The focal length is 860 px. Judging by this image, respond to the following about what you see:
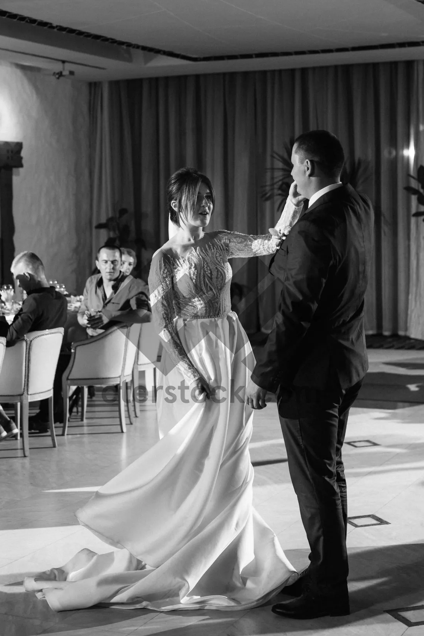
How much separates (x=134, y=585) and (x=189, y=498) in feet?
1.21

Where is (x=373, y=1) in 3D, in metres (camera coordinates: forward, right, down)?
(7.59, 1.43, -2.80)

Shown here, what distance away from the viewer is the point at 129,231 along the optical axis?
1215 cm

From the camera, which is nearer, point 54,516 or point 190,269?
point 190,269

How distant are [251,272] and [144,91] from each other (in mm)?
3013

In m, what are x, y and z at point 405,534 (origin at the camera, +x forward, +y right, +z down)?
(3.91, 0.88, 0.99)

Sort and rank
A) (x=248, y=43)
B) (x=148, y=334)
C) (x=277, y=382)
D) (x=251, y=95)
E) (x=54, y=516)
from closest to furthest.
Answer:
(x=277, y=382) < (x=54, y=516) < (x=148, y=334) < (x=248, y=43) < (x=251, y=95)

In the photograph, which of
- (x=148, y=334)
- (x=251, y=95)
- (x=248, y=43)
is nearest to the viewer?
(x=148, y=334)

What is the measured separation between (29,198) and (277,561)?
8891 mm

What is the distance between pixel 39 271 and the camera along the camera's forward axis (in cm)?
605

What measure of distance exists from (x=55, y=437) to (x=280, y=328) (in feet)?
11.1

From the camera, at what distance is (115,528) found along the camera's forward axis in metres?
3.24

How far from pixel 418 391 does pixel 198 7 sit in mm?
3995

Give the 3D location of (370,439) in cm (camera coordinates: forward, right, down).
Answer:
(594, 110, 84)

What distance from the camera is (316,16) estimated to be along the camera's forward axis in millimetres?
8214

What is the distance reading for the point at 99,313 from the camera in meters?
6.72

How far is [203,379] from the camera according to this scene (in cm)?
318

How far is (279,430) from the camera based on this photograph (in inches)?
251

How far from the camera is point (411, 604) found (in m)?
3.12

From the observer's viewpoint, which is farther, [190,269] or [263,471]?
[263,471]

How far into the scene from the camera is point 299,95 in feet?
37.6

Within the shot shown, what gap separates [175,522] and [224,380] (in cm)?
56

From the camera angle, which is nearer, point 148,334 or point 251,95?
point 148,334
